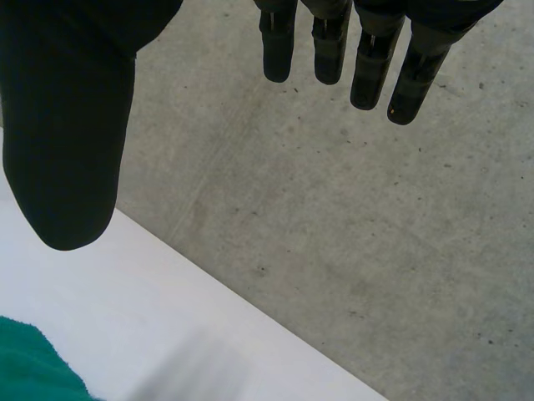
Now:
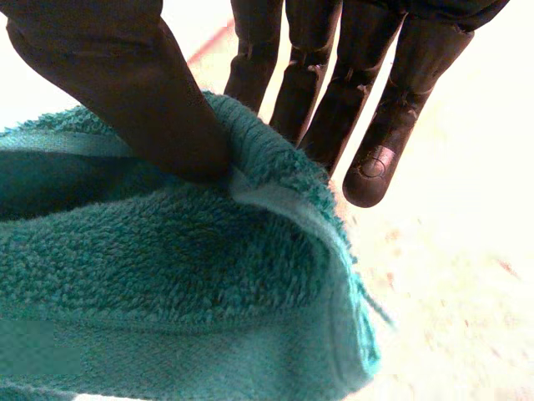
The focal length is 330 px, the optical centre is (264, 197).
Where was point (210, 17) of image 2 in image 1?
out of view
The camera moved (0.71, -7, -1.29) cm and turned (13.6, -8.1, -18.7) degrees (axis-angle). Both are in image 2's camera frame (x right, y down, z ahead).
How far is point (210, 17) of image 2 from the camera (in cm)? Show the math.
Same point in image 1: out of view, so can't triangulate
Depth ≈ 92.4 cm
